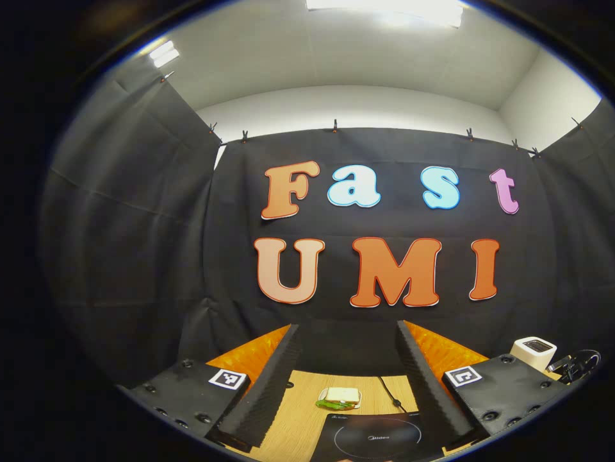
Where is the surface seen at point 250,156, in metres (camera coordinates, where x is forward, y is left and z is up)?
(0.978, 0.308, 0.434)

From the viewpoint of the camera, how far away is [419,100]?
1.482 meters

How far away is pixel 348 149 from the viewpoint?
2.752 feet

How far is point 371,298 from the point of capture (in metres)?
0.677

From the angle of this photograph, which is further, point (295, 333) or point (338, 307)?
point (338, 307)

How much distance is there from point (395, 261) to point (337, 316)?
32.1 centimetres

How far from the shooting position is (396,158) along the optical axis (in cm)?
76.4

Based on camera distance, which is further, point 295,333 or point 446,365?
point 295,333

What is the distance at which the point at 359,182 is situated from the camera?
77.6 cm

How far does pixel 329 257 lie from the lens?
753 mm

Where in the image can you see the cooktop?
(375, 439)

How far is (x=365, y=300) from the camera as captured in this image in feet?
2.231

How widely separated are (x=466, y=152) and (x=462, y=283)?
0.694 meters

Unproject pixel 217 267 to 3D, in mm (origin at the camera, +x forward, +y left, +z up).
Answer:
(864, 417, -184)

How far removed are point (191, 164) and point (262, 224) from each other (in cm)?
48.9

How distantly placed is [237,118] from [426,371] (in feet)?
8.065

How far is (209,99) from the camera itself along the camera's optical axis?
77.33 inches

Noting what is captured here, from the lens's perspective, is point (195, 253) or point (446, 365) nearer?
point (446, 365)
